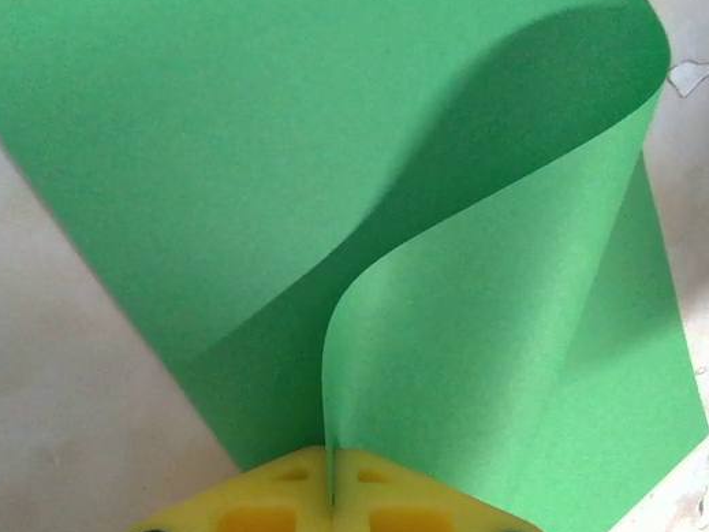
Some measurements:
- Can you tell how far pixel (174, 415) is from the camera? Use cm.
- About 8.0 cm.
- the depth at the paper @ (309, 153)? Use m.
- About 0.081 m.
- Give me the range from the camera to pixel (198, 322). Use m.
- About 0.079 m.
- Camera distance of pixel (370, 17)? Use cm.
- About 8.1 cm.
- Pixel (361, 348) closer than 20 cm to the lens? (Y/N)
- Y.
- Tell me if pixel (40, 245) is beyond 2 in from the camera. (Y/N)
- Y.
